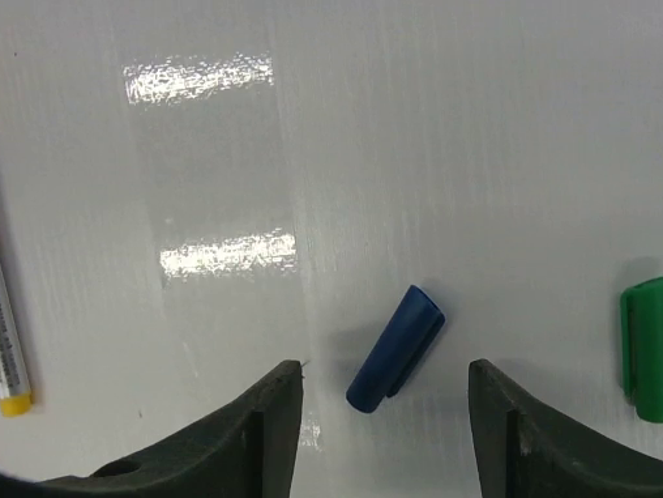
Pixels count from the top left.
In a Ken Burns effect going from the blue cap at pixel [415, 323] to the green cap at pixel [650, 302], does the view drift left or right?
right
If a robot that mixes up left and right were told to grab the one on the left in this view, which of the green cap at pixel [650, 302] or the blue cap at pixel [415, 323] would it grab?
the green cap
